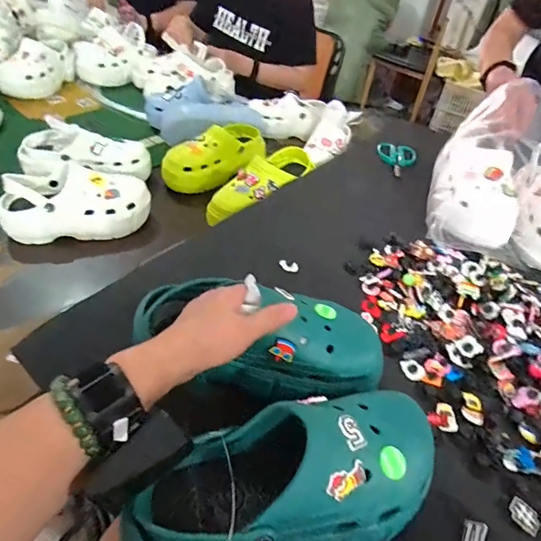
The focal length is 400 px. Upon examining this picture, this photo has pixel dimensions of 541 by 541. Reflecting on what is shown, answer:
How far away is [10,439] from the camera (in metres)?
0.265

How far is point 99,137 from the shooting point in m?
0.796

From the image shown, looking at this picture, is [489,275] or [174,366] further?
[489,275]

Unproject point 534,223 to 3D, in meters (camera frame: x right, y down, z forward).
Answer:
(0.424, -0.076, 0.643)

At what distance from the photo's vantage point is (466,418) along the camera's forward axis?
0.438 metres

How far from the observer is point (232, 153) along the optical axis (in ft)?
2.874

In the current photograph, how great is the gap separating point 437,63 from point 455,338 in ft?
8.136

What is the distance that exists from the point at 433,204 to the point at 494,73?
33.3cm

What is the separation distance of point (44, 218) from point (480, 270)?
0.706m

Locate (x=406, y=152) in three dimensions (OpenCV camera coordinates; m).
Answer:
(0.300, -0.260, 0.883)

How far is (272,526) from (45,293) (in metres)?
0.562

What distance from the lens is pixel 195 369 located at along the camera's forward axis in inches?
12.95

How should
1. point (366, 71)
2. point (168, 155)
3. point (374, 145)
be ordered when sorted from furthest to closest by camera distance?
point (366, 71) > point (374, 145) > point (168, 155)

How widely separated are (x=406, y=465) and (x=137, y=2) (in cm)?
185.4

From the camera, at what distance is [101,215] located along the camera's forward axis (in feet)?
2.334

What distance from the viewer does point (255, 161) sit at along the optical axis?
78.5 cm

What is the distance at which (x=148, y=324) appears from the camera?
40.5 centimetres

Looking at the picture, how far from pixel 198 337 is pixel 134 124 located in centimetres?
83.5

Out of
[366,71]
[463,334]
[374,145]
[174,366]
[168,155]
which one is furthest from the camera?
[366,71]

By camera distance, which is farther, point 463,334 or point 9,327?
point 9,327

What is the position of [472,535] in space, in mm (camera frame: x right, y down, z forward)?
(181, 238, 358)

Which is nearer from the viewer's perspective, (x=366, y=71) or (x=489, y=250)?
(x=489, y=250)

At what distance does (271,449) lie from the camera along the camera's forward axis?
1.096ft
